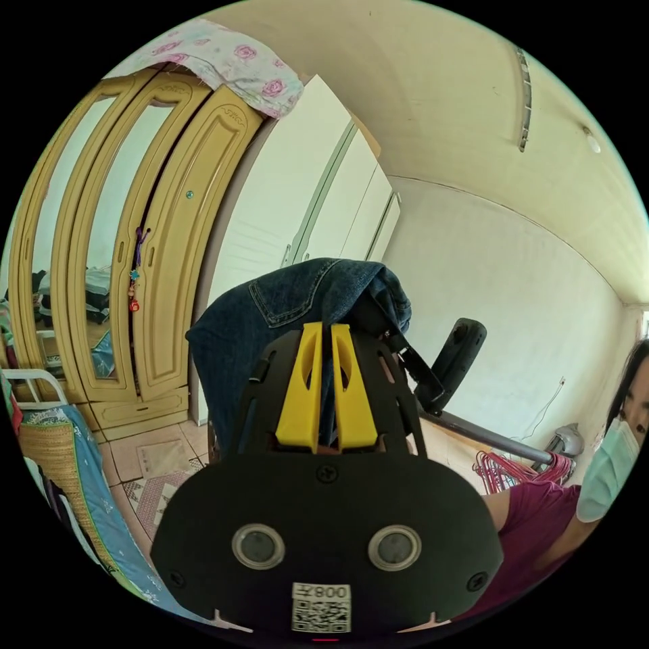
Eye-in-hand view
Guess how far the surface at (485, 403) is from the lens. Approx. 207 cm.
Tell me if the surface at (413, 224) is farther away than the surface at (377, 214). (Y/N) Y.
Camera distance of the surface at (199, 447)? Approx. 116 cm.
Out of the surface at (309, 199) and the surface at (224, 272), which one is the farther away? The surface at (309, 199).
